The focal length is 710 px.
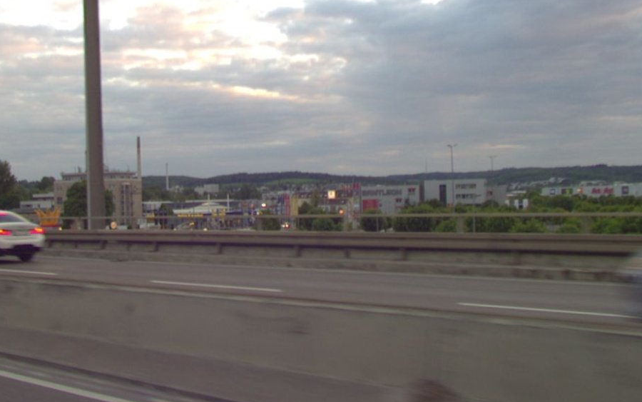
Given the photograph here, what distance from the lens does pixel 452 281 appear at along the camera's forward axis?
1333cm

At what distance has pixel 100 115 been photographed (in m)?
29.1

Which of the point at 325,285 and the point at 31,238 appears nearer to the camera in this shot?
the point at 325,285

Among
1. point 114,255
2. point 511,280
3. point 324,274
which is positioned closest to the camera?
point 511,280

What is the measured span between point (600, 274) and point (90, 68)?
22202 millimetres

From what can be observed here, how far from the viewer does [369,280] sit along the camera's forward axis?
13.6 metres

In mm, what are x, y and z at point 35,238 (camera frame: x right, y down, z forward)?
(-7146, 890, 17023)

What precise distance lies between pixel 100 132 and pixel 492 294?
2178 cm

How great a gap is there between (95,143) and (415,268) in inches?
718

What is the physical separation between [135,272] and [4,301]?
23.9ft

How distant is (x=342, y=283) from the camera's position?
42.9 feet

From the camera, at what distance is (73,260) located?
20.2 metres

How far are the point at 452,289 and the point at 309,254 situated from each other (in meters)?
5.53

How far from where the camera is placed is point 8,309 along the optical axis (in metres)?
8.20

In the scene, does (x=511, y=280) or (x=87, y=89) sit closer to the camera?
(x=511, y=280)

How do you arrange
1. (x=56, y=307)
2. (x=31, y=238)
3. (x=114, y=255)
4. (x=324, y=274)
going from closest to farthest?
1. (x=56, y=307)
2. (x=324, y=274)
3. (x=31, y=238)
4. (x=114, y=255)

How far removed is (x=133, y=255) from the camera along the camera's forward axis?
19488mm

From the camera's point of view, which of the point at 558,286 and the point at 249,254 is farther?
the point at 249,254

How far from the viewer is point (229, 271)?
16.1 m

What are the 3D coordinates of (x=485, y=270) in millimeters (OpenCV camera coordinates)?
(3078, 1283, 14317)

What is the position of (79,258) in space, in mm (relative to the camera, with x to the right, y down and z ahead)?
(-7287, 1694, 20720)

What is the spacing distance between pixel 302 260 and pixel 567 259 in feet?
18.2

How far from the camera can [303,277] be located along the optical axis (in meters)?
14.3
